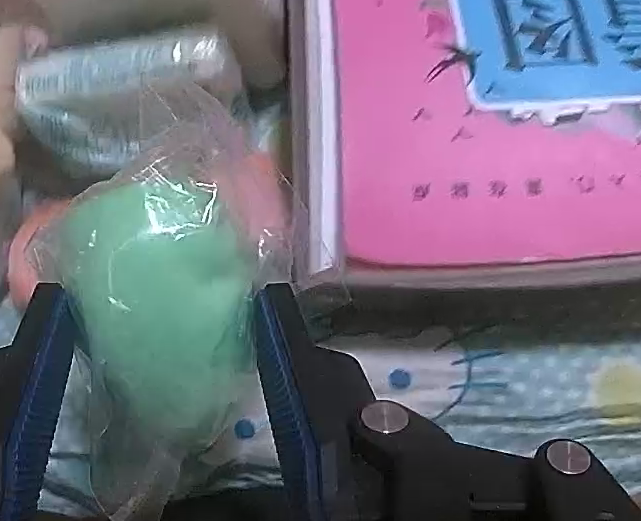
1. Hey, which is nearer the camera, the spot at (311, 155) or the spot at (121, 356)?
The spot at (121, 356).
2. Hey, which is nearer the camera, the spot at (49, 396) or the spot at (400, 240)?
The spot at (49, 396).
3. Hey, which is nearer the camera, the spot at (311, 77) or the spot at (220, 161)?
The spot at (220, 161).
